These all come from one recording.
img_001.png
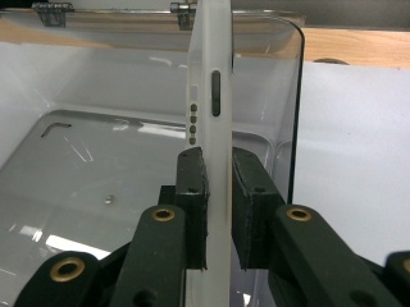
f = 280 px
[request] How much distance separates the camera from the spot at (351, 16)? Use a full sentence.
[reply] The estimated depth of the spot at (351, 16) from the camera is 138.4 cm.
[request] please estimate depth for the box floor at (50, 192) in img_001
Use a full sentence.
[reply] The depth of the box floor at (50, 192) in img_001 is 21.4 cm.
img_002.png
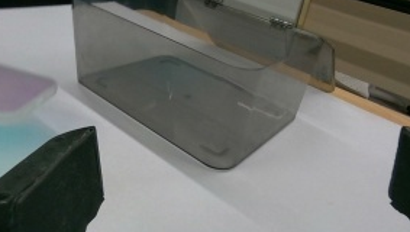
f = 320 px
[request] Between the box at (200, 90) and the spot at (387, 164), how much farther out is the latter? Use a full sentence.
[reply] The depth gap between the box at (200, 90) and the farther spot at (387, 164) is 7.1 cm.
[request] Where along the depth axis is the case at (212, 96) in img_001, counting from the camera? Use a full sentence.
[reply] The estimated depth of the case at (212, 96) in img_001 from the camera is 8.7 cm.
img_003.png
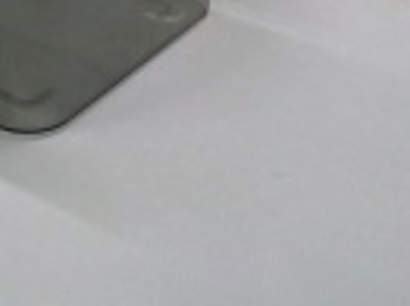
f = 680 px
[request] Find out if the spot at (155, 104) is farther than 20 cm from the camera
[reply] Yep
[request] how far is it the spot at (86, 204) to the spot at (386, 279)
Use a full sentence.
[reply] The 3D distance between the spot at (86, 204) and the spot at (386, 279) comes to 10.2 cm.
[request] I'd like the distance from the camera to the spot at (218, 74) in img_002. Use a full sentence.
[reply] Judging by eye, the spot at (218, 74) in img_002 is 23.6 cm from the camera.
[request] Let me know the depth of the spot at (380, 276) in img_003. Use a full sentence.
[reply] The spot at (380, 276) in img_003 lies at roughly 23.5 cm from the camera.
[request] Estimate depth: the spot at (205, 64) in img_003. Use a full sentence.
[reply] The photo places the spot at (205, 64) in img_003 at a depth of 33.0 cm.
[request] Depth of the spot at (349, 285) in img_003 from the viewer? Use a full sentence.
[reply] The range from the camera to the spot at (349, 285) in img_003 is 22.9 cm.
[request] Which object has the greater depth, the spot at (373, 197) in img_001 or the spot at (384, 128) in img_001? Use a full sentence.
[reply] Of the two, the spot at (373, 197) in img_001 and the spot at (384, 128) in img_001, the farther is the spot at (384, 128) in img_001.
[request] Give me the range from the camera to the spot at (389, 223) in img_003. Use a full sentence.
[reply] The spot at (389, 223) in img_003 sits 25.7 cm from the camera.
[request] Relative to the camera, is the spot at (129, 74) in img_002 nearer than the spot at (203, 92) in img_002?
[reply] Nope
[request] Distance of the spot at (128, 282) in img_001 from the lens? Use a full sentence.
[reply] Measured from the camera, the spot at (128, 282) in img_001 is 4.9 cm away.
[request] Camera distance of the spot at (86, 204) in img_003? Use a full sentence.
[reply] The z-distance from the camera to the spot at (86, 204) in img_003 is 24.0 cm.
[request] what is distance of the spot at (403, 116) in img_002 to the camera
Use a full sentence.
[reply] The distance from the camera to the spot at (403, 116) in img_002 is 48.4 cm.
